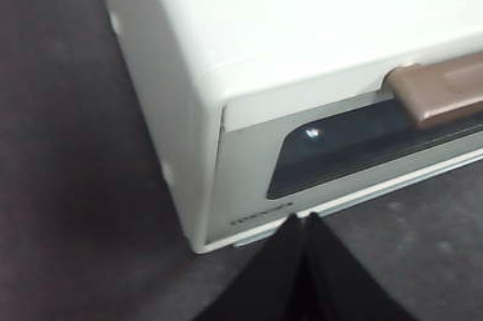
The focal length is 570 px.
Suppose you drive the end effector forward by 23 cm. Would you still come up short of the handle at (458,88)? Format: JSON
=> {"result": false}
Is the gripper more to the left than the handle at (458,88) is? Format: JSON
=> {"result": true}
